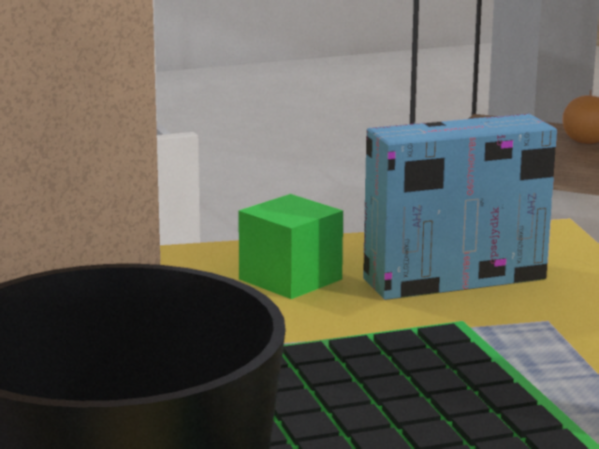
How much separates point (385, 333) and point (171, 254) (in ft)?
0.537

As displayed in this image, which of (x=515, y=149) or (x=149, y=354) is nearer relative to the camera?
(x=149, y=354)

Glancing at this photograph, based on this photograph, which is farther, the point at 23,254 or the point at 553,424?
the point at 553,424

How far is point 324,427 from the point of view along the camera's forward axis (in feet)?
1.640

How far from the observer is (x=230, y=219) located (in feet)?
8.798

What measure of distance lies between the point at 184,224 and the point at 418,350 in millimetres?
837

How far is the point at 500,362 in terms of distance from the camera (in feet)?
1.828

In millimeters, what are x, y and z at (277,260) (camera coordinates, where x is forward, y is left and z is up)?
(652, 10, -16)

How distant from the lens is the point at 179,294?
0.395m

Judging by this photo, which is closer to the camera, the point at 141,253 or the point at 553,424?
the point at 141,253

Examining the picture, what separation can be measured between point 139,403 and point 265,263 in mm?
341

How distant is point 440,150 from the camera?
63.5 centimetres

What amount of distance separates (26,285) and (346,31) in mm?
3583

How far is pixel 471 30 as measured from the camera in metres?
4.066

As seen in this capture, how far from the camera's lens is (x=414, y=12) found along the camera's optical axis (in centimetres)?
196.8

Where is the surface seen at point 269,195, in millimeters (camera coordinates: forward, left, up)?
(2811, 59, 56)

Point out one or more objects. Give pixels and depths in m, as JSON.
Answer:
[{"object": "block", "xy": [290, 245], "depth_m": 0.643}]

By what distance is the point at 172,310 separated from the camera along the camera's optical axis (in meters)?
0.396
